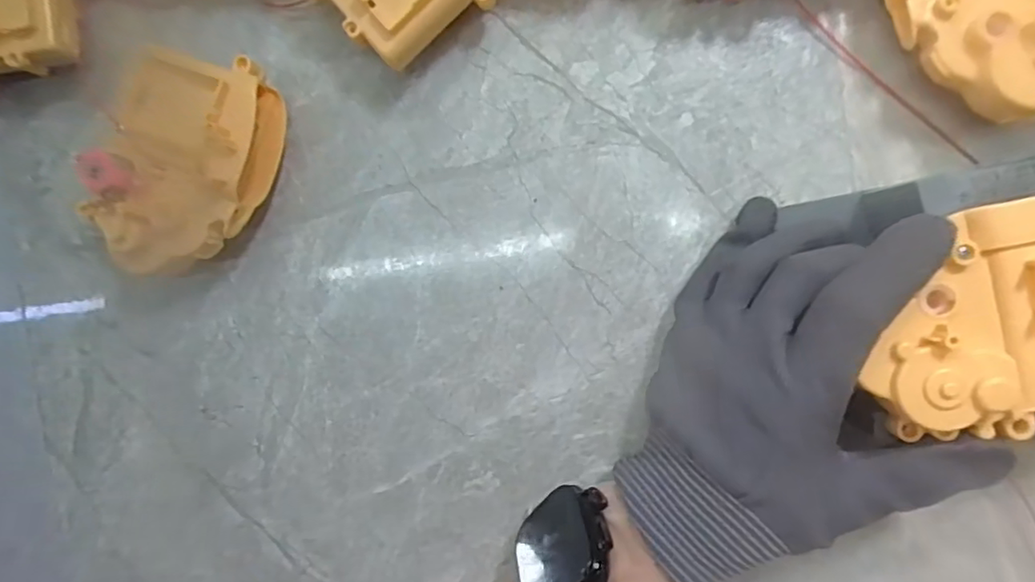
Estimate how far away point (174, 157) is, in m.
0.25
